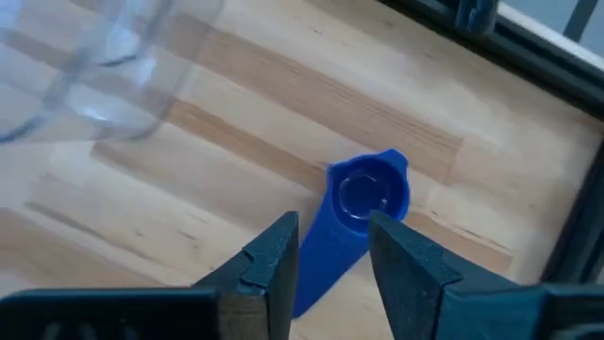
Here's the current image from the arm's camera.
How far in front of the end effector tip, along its axis, is the blue handle?
=> Approximately 9.4 cm
Relative to my gripper, is the blue handle on the left or the right?
=> Right
